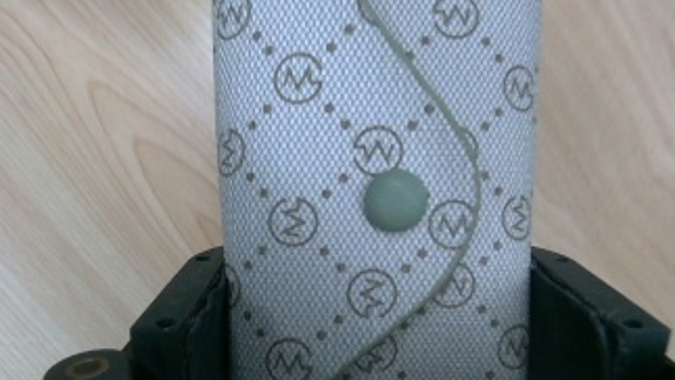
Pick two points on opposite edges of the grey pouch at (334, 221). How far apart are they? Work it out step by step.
Physical size: about 5.5 cm
Opposite edges: (224, 221), (527, 221)
Size in the image = 527 - 224 = 303 px
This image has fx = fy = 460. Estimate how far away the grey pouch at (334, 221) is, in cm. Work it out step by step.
Depth = focal length * physical size / size in the image = 460 * 5.5 / 303 = 8.3 cm
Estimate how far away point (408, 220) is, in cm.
7.8
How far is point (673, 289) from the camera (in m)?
0.221
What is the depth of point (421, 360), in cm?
8.4
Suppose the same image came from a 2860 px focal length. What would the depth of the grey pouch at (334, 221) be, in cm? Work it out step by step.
Depth = focal length * physical size / size in the image = 2860 * 5.5 / 303 = 51.9 cm
